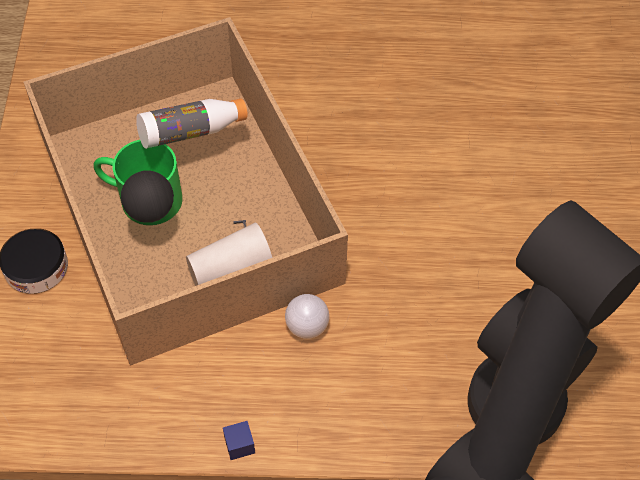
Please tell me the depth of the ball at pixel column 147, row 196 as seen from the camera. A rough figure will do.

It's roughly 137 cm from the lens.

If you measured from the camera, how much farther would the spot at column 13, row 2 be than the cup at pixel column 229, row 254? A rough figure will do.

Around 124 cm deeper.

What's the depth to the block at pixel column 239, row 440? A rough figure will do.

Its depth is about 130 cm.

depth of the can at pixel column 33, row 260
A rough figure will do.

Roughly 143 cm.

